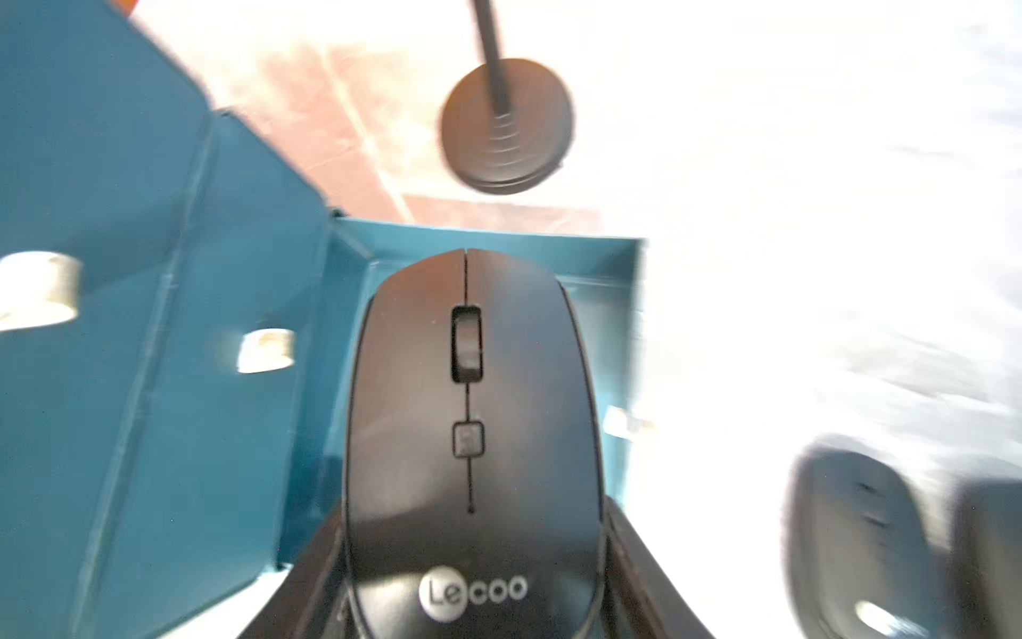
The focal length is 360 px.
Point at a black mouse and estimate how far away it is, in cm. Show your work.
Pixel: (474, 475)
Endpoints: (347, 444), (599, 444)
Size in pixels = 599 - 347 = 252 px
True size ~ 5.3 cm
Distance = focal length * true size / size in pixels = 360 * 5.3 / 252 = 7.6 cm
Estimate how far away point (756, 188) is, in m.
0.255
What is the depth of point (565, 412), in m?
0.079
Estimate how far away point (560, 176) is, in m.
0.284
